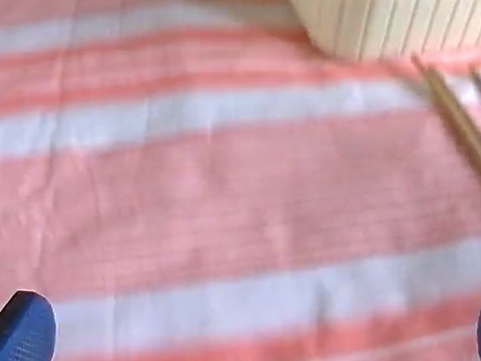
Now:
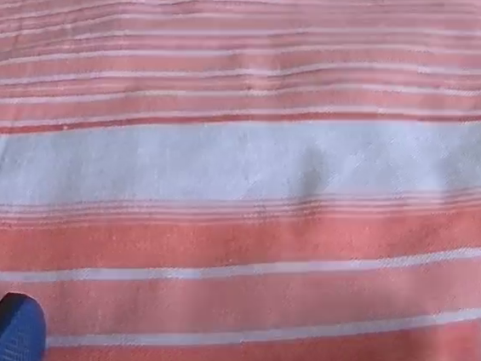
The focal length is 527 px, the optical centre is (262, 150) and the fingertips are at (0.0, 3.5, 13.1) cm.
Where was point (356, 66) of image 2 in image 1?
[343, 218]
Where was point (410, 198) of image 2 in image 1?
[385, 308]
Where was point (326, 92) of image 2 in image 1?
[325, 240]
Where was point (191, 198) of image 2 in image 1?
[251, 328]
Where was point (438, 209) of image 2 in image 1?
[403, 313]
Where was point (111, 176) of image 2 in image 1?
[196, 319]
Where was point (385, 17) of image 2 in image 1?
[360, 173]
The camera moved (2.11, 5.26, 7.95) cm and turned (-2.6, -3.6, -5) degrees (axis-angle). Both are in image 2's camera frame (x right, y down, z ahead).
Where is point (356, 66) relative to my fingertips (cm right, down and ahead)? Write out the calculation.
In image 1: (343, 218)
Lens distortion: small
Corrected for the turn = (343, 218) rotated by (2.6, 3.6, 5) degrees = (371, 203)
Disparity in y = 203 - 66 = 137 px
Pixels from centre = 203 - 150 = 53 px
Depth = (focal length · move down - pixels from centre · move ahead) / disparity = (527 · 5.26 - 53 · 7.95) / 137 = (2772.02 - 421.35) / 137 = 2350.67 / 137 = 17.2 cm
Right of the camera = (x - centre x) · depth / focal length = (356 - 262) · 17.2 / 527 = 3.1 cm
Down from the camera = (y - centre y) · depth / focal length = (66 - 150) · 17.2 / 527 = -2.7 cm
Offset = (right, down, depth) - fingertips = (3.1, -2.7, 17.2) - (0.0, 3.5, 13.1) = (3.1, -6.2, 4.1) cm
Between the fingers? no
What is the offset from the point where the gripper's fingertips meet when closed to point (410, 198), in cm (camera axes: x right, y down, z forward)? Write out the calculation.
In image 1: (385, 308)
Lens distortion: too large to triangulate
Estimated depth ≈ 14.2 cm
Right of the camera ≈ 4.1 cm
Down from the camera ≈ 1.4 cm
Offset = (right, down, depth) - fingertips = (4.1, 1.4, 14.2) - (0.0, 3.5, 13.1) = (4.1, -2.1, 1.1) cm
Between the fingers? no
